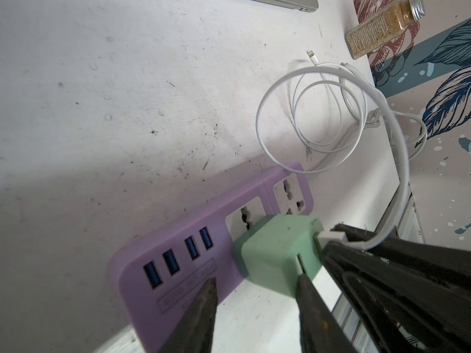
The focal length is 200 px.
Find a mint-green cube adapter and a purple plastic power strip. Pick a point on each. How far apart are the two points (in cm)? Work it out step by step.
Mint-green cube adapter: pixel (274, 251), depth ≈ 10.2 cm
Purple plastic power strip: pixel (156, 306), depth ≈ 9.5 cm
Offset across the image ≈ 6.1 cm
Depth offset = 10.2 - 9.5 = 0.7 cm
Distance = √(offset across the image² + depth offset²) = √(6.1² + 0.7²) = 6.1 cm
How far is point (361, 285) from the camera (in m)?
0.098
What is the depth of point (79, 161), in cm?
10.7
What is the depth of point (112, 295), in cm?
10.9
